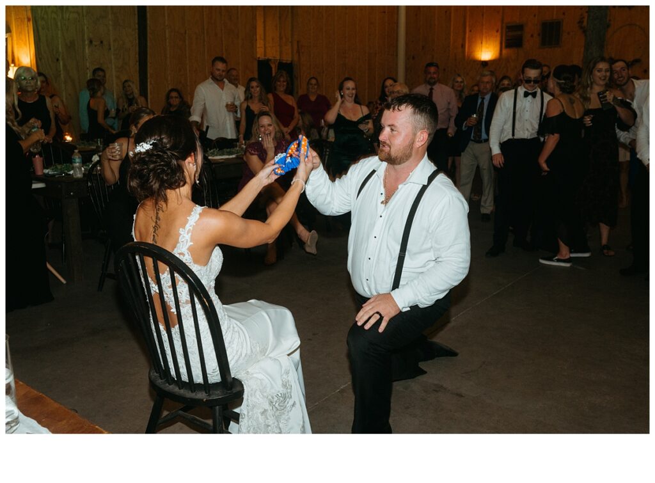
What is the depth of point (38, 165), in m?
4.387
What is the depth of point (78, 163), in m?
4.301
